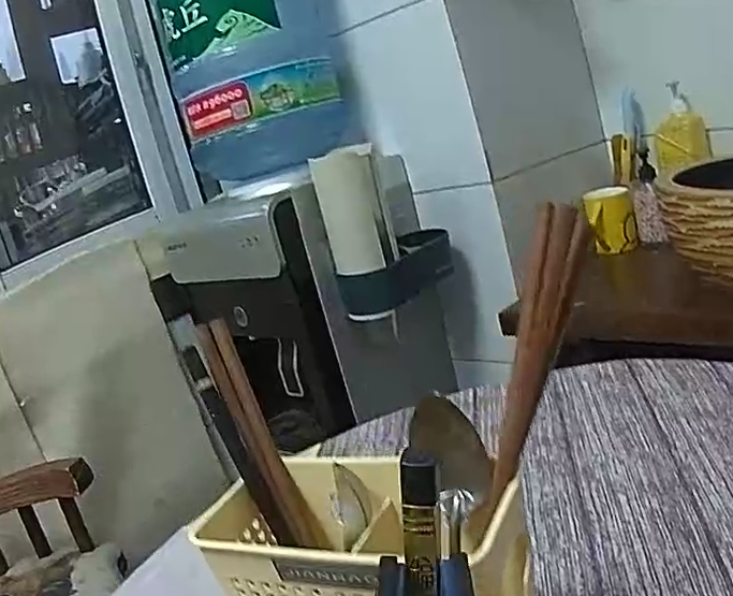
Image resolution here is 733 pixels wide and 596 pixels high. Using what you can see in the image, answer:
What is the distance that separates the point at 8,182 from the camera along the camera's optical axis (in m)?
1.017

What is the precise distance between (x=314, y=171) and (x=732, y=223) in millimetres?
535

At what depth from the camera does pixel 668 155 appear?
1051 mm

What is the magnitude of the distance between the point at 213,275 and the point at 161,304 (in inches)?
6.56

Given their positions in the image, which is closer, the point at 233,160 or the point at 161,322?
the point at 233,160

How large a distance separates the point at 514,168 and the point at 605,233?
0.218m

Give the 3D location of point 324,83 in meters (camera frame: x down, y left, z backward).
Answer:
(-0.333, 0.067, -0.985)

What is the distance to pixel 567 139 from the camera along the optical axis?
111.0 centimetres

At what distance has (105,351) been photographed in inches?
41.42

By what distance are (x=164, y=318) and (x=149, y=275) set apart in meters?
0.080

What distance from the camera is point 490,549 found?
0.721 feet

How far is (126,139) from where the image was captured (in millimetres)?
1154

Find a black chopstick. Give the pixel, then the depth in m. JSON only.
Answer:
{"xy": [420, 562], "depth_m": 0.114}

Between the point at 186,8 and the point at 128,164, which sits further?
the point at 128,164

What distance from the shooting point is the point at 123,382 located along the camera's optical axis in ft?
3.510

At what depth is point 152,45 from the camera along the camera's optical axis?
113.7 cm

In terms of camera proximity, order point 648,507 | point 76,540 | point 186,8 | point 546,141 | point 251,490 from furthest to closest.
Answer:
point 546,141 → point 186,8 → point 76,540 → point 648,507 → point 251,490

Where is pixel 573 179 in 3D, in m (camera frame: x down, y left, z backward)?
(-0.216, -0.359, -1.116)
